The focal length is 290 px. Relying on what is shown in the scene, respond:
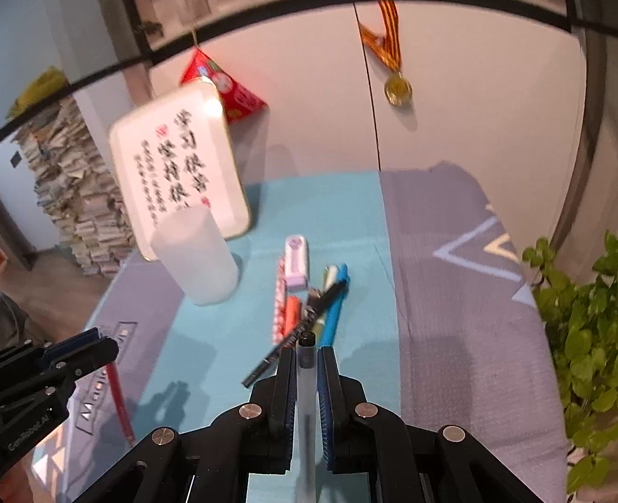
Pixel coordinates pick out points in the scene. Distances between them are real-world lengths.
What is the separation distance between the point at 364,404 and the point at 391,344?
0.563ft

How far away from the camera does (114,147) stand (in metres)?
0.354

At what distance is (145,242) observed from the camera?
1.303ft

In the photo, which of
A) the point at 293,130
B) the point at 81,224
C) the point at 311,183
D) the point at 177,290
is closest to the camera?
the point at 177,290

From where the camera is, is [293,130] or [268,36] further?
[293,130]

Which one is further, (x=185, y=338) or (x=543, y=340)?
(x=185, y=338)

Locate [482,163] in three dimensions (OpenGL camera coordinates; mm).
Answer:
(411, 220, -570)

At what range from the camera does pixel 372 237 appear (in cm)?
34.3

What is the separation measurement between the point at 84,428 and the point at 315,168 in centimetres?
68.7

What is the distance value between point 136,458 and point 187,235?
0.232 m

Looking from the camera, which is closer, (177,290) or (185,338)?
(185,338)

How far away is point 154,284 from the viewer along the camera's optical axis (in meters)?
0.367

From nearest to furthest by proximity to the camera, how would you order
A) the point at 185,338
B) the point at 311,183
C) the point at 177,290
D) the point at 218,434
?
the point at 218,434, the point at 185,338, the point at 177,290, the point at 311,183

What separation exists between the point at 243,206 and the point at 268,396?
33.3cm

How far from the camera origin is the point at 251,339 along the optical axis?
269mm

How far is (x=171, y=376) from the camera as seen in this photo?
25.0cm

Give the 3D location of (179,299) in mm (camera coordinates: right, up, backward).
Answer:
(-165, -59, -333)

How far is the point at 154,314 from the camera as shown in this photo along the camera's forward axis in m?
0.322

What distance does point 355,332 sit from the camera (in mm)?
253

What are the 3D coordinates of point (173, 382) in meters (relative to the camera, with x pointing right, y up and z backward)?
(-0.139, -0.130, -0.245)

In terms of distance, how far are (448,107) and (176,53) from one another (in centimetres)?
64.8

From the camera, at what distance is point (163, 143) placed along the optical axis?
0.359 m

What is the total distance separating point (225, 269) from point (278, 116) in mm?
451
